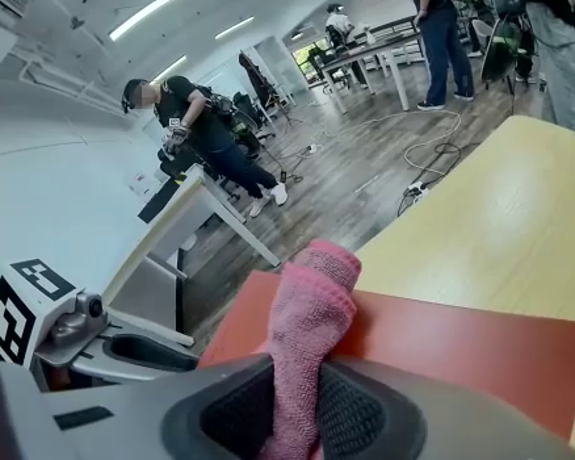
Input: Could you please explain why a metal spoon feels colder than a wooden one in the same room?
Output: Metal conducts heat away from your hand faster than wood does, so it feels colder.
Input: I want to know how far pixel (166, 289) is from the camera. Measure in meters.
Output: Around 1.695 m
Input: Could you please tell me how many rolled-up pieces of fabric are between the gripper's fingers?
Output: Just one
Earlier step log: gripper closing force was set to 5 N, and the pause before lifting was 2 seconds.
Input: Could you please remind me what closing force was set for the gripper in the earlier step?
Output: 5 N
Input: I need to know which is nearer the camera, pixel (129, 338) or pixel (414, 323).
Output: Pixel (414, 323)
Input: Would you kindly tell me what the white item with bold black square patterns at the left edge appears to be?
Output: A fiducial marker
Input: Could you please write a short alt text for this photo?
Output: A gripper holds a rolled piece of fabric above a table in a busy workroom with people in the background.
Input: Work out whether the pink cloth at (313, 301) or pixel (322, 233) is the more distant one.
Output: Pixel (322, 233)
